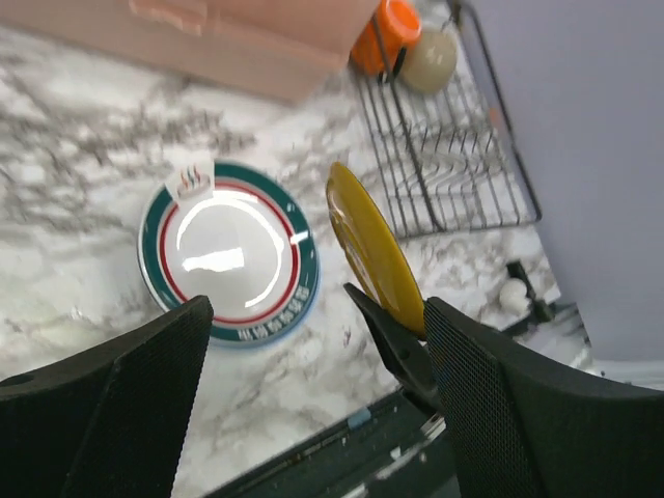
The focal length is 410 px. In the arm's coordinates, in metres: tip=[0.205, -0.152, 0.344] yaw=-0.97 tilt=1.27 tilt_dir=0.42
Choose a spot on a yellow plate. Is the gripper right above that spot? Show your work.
Yellow plate: pixel (375, 256)
Spot straight below the gripper: (173, 367)
Error right in the picture ≈ 0.074 m
Error up in the picture ≈ 0.052 m
Picture right, in the arm's axes = (cos(yaw), sin(yaw)) = (cos(-0.97), sin(-0.97)) = (0.565, -0.825)
Picture up, in the arm's axes = (-sin(yaw), cos(yaw)) = (0.825, 0.565)
Move = error right × picture right + error up × picture up = 0.074 × (0.565, -0.825) + 0.052 × (0.825, 0.565) = (0.085, -0.032) m
Goal = tip + move = (0.205, -0.152) + (0.085, -0.032) = (0.290, -0.184) m
Length of the move = √(0.085² + (-0.032)²) = 0.091 m
Lined up (within 0.02 m)? 0.091 ≥ 0.02, so no
